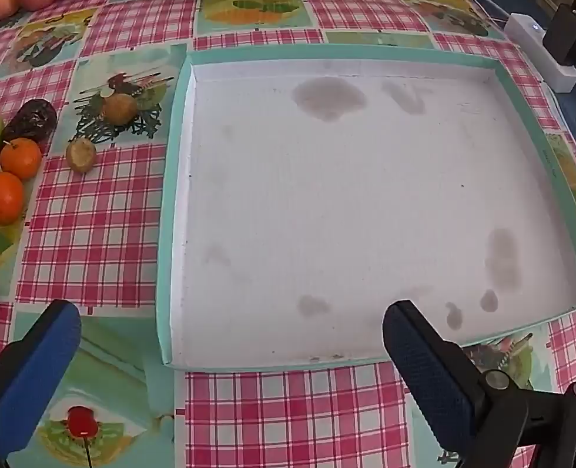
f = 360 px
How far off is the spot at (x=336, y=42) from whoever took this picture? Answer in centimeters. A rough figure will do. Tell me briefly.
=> The range from the camera to the spot at (x=336, y=42) is 30 centimeters.
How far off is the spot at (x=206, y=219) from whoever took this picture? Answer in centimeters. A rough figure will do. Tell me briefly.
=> The range from the camera to the spot at (x=206, y=219) is 23 centimeters.
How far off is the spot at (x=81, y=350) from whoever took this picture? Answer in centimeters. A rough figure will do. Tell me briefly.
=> The range from the camera to the spot at (x=81, y=350) is 19 centimeters.
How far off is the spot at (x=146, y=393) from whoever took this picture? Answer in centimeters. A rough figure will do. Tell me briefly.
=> The range from the camera to the spot at (x=146, y=393) is 18 centimeters.
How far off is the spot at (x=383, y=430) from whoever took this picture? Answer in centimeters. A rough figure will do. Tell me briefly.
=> The range from the camera to the spot at (x=383, y=430) is 18 centimeters.
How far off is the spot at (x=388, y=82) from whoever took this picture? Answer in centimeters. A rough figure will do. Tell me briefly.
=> The range from the camera to the spot at (x=388, y=82) is 29 centimeters.
